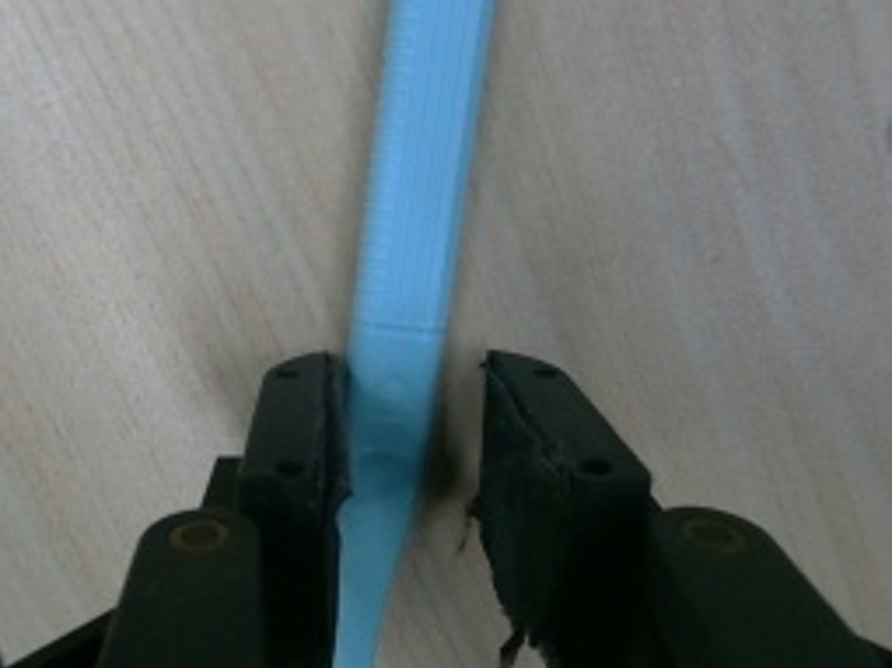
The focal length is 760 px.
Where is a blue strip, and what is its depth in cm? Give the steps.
Pixel: (407, 204)
Edges: (348, 351), (442, 365)
Size in the image = √((442 - 348)² + (365 - 351)²) = 95 px
Physical size ≈ 1.2 cm
Distance from the camera = focal length · physical size / size in the image = 760 · 1.2 / 95 = 9.6 cm
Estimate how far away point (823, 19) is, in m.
0.095
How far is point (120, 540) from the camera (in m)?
0.110
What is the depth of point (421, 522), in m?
0.101
